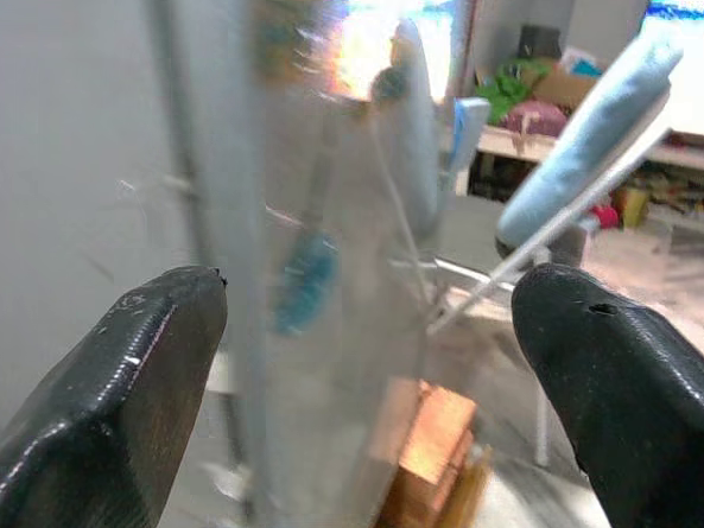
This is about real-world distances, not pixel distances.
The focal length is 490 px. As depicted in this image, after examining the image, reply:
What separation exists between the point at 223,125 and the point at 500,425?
105.5 centimetres

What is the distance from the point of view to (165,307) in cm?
7.3

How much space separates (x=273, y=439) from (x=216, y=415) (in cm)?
4.3

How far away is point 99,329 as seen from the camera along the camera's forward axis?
0.070 m

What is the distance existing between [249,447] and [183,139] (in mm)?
221

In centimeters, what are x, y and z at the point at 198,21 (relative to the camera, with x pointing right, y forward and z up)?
(-6.4, 19.9, 10.1)

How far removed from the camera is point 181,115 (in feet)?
0.726

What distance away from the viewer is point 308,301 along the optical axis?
0.327 metres

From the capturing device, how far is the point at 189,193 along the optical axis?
0.792ft

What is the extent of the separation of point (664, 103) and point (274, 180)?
73.4 cm

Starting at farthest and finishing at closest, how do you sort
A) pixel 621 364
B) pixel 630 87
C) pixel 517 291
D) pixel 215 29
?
pixel 630 87, pixel 215 29, pixel 517 291, pixel 621 364

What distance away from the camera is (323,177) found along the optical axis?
1.009ft

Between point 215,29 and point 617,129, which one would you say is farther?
point 617,129

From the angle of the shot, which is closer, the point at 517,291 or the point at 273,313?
the point at 517,291

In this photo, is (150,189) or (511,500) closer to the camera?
(150,189)

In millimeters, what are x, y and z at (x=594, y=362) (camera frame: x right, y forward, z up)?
(38, 76, -16)

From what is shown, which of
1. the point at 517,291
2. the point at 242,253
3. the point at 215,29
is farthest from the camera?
the point at 242,253

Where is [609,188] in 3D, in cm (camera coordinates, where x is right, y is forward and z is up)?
(39.8, 74.7, 11.7)

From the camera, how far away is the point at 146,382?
0.210 feet

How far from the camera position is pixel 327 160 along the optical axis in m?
0.306

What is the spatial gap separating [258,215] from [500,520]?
89.3 centimetres

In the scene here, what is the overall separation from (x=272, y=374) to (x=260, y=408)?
0.028 meters

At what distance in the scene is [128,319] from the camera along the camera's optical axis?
70 mm
